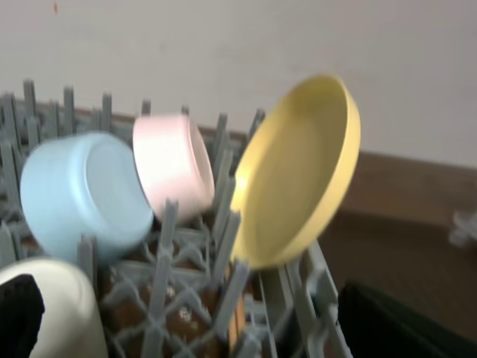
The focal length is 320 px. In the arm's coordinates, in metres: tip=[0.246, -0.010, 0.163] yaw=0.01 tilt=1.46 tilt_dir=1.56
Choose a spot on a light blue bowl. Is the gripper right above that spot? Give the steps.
Light blue bowl: pixel (82, 198)
Where the gripper would land: below the picture
Offset right in the picture ≈ -0.064 m
Offset up in the picture ≈ 0.122 m
Picture right, in the arm's axes = (cos(yaw), sin(yaw)) = (cos(0.01), sin(0.01)) = (1.000, 0.010)
Picture up, in the arm's axes = (-sin(yaw), cos(yaw)) = (-0.010, 1.000)
Move = offset right × picture right + offset up × picture up = -0.064 × (1.000, 0.010) + 0.122 × (-0.010, 1.000) = (-0.065, 0.121) m
Goal = tip + move = (0.246, -0.010) + (-0.065, 0.121) = (0.181, 0.111) m
Distance to move = √((-0.065)² + 0.121²) = 0.137 m
Lined up (within 0.02 m)? 0.137 ≥ 0.02, so no
